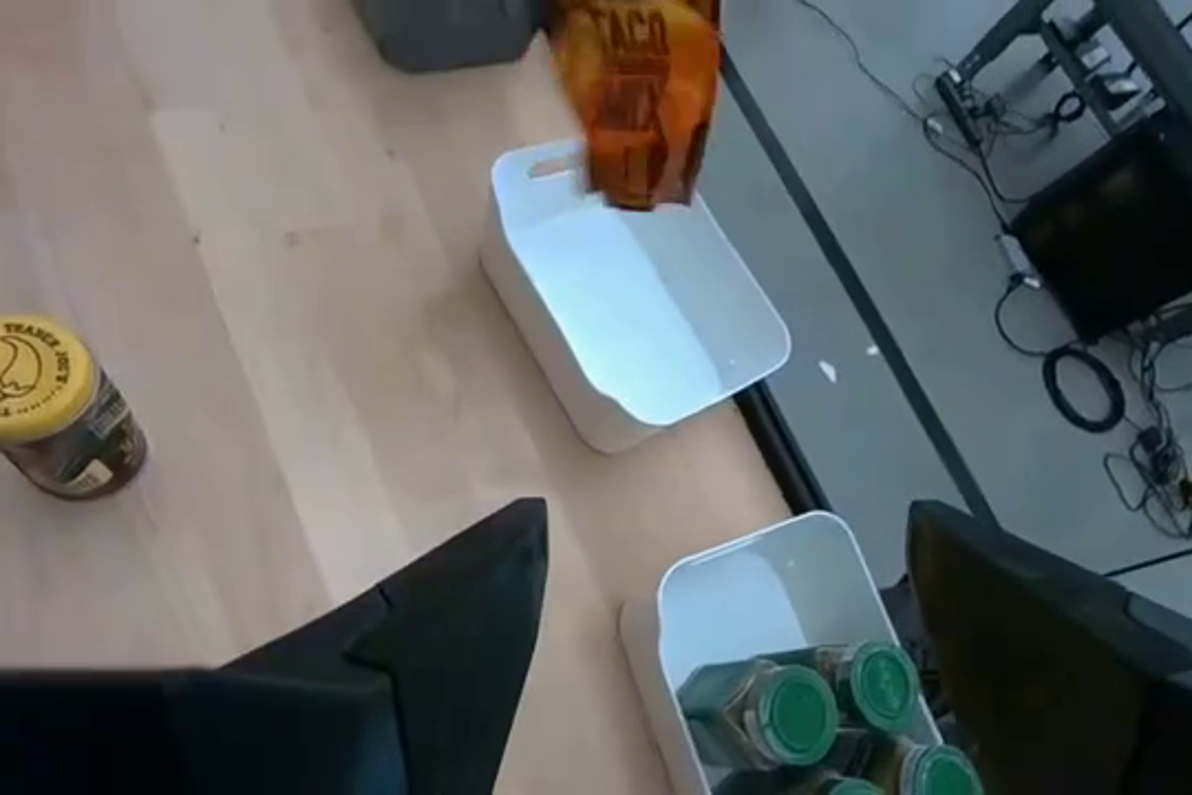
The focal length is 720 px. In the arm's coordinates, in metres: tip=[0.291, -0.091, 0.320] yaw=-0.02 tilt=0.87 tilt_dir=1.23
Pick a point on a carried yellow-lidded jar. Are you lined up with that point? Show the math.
Carried yellow-lidded jar: pixel (34, 398)
Going straight down, the gripper lands at: (465, 681)
Gap right in the image ~ -0.184 m
Gap up in the image ~ 0.085 m
Image right, in the arm's axes = (cos(yaw), sin(yaw)) = (cos(-0.02), sin(-0.02)) = (1.000, -0.020)
Image up, in the arm's axes = (-sin(yaw), cos(yaw)) = (0.020, 1.000)
Move = gap right * image right + gap up * image up = -0.184 * (1.000, -0.020) + 0.085 * (0.020, 1.000) = (-0.182, 0.089) m
Target = tip + move = (0.291, -0.091) + (-0.182, 0.089) = (0.109, -0.002) m
Length of the move = sqrt((-0.182)**2 + 0.089**2) = 0.203 m
Lined up (within 0.02 m)? 0.203 >= 0.02, so no
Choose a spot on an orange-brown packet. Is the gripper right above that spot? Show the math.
Orange-brown packet: pixel (634, 45)
Going straight down, the gripper lands at: (465, 681)
Gap right in the image ~ 0.013 m
Gap up in the image ~ 0.230 m
Image right, in the arm's axes = (cos(yaw), sin(yaw)) = (cos(-0.02), sin(-0.02)) = (1.000, -0.020)
Image up, in the arm's axes = (-sin(yaw), cos(yaw)) = (0.020, 1.000)
Move = gap right * image right + gap up * image up = 0.013 * (1.000, -0.020) + 0.230 * (0.020, 1.000) = (0.018, 0.230) m
Target = tip + move = (0.291, -0.091) + (0.018, 0.230) = (0.309, 0.139) m
Length of the move = sqrt(0.018**2 + 0.230**2) = 0.231 m
Lined up (within 0.02 m)? 0.231 >= 0.02, so no
